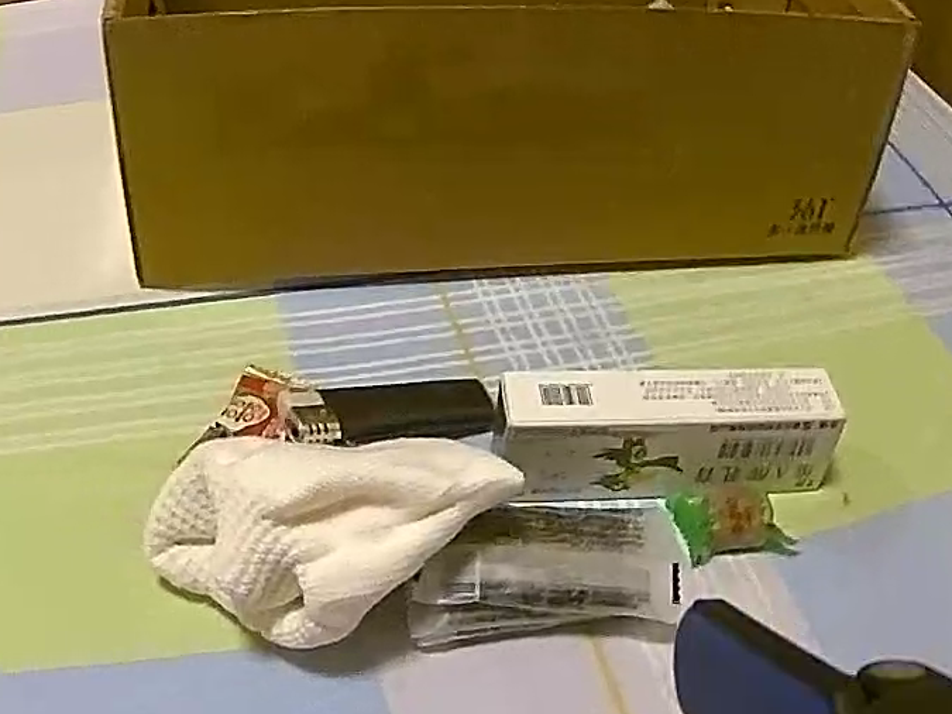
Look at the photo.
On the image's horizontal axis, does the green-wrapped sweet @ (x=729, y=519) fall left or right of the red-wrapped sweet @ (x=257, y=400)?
right
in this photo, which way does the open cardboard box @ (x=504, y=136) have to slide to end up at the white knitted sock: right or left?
left
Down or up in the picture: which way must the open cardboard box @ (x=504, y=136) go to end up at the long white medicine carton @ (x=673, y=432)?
down
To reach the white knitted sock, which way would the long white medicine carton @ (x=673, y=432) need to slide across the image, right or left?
left
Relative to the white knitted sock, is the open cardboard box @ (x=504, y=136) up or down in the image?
up
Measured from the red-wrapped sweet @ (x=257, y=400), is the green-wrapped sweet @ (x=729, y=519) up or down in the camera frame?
down
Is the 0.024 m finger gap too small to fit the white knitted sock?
yes
